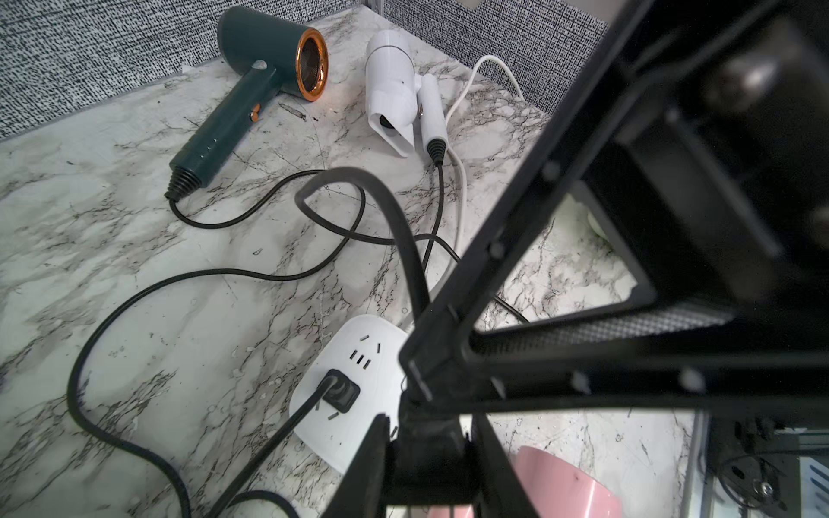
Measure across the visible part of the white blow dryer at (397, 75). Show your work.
Real span: about 14.9 cm
Edges: (390, 30), (411, 152)
Apparent span = sqrt((411 - 390)^2 + (152 - 30)^2) = 124 px
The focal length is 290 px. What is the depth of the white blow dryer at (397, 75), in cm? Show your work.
Distance = focal length * real span / apparent span = 290 * 14.9 / 124 = 34.8 cm
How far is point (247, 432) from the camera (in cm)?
21.1
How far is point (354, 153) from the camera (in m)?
0.35
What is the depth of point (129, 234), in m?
0.27
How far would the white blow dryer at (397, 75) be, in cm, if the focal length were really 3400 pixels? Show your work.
Distance = focal length * real span / apparent span = 3400 * 14.9 / 124 = 408.5 cm
